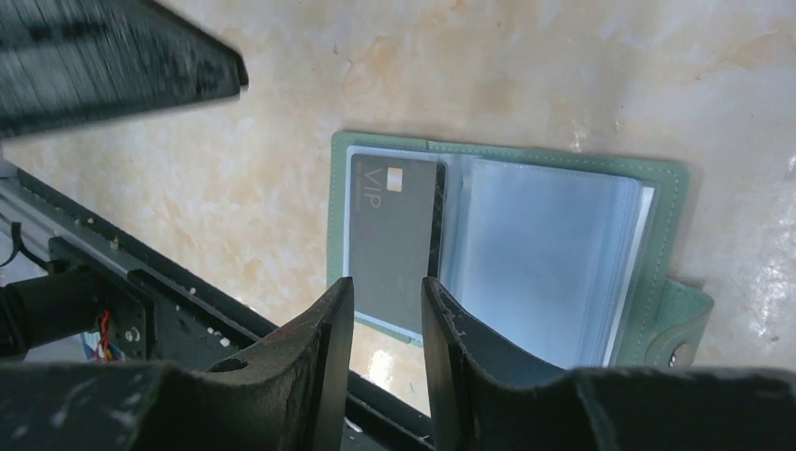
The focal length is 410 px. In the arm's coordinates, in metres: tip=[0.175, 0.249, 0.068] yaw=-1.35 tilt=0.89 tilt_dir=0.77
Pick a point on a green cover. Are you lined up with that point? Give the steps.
Green cover: pixel (667, 307)
Spot straight below the gripper: (444, 260)
Offset right in the picture ≈ 0.088 m
Offset up in the picture ≈ -0.006 m
Picture right, in the arm's axes = (cos(yaw), sin(yaw)) = (cos(-1.35), sin(-1.35)) = (0.219, -0.976)
Picture up, in the arm's axes = (-sin(yaw), cos(yaw)) = (0.976, 0.219)
Move = offset right × picture right + offset up × picture up = 0.088 × (0.219, -0.976) + (-0.006) × (0.976, 0.219) = (0.013, -0.087) m
New position = tip + move = (0.175, 0.249) + (0.013, -0.087) = (0.188, 0.162) m
Distance to move = √(0.013² + (-0.087)²) = 0.088 m
Lined up (within 0.02 m)? 0.088 ≥ 0.02, so no
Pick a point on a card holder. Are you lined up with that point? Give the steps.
Card holder: pixel (639, 331)
Spot straight below the gripper: (444, 260)
Offset right in the picture ≈ 0.080 m
Offset up in the picture ≈ -0.017 m
Picture right, in the arm's axes = (cos(yaw), sin(yaw)) = (cos(-1.35), sin(-1.35)) = (0.219, -0.976)
Picture up, in the arm's axes = (-sin(yaw), cos(yaw)) = (0.976, 0.219)
Move = offset right × picture right + offset up × picture up = 0.080 × (0.219, -0.976) + (-0.017) × (0.976, 0.219) = (0.001, -0.082) m
New position = tip + move = (0.175, 0.249) + (0.001, -0.082) = (0.176, 0.167) m
Distance to move = √(0.001² + (-0.082)²) = 0.082 m
Lined up (within 0.02 m)? 0.082 ≥ 0.02, so no
